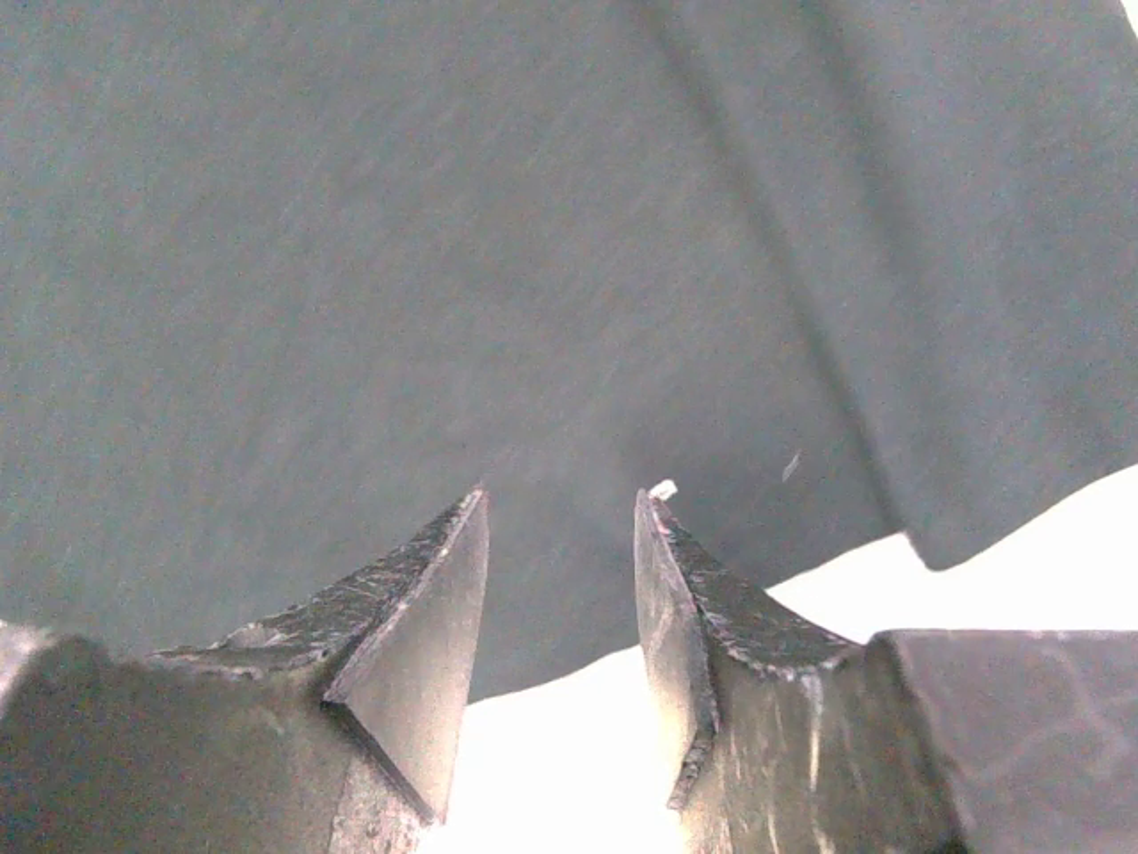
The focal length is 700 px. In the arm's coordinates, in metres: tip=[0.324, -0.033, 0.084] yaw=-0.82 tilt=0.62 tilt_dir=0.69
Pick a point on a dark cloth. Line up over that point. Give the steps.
Dark cloth: pixel (349, 262)
Going straight down, the gripper lands at: (559, 423)
Error right in the image ≈ -0.061 m
Error up in the image ≈ 0.050 m
Image right, in the arm's axes = (cos(yaw), sin(yaw)) = (cos(-0.82), sin(-0.82)) = (0.682, -0.731)
Image up, in the arm's axes = (-sin(yaw), cos(yaw)) = (0.731, 0.682)
Move = error right * image right + error up * image up = -0.061 * (0.682, -0.731) + 0.050 * (0.731, 0.682) = (-0.005, 0.079) m
Goal = tip + move = (0.324, -0.033) + (-0.005, 0.079) = (0.319, 0.046) m
Length of the move = sqrt((-0.005)^2 + 0.079^2) = 0.079 m
Lined up to begin with (within 0.02 m)? 0.079 >= 0.02, so no
